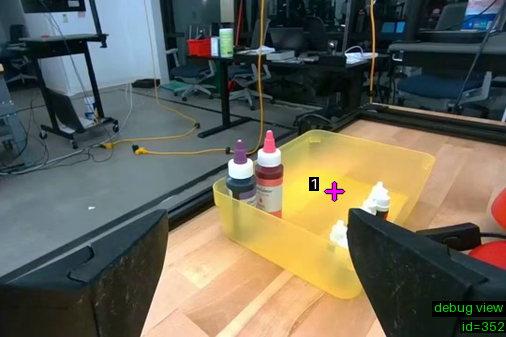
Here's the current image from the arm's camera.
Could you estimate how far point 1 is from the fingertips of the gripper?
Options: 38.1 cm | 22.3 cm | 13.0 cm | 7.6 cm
38.1 cm
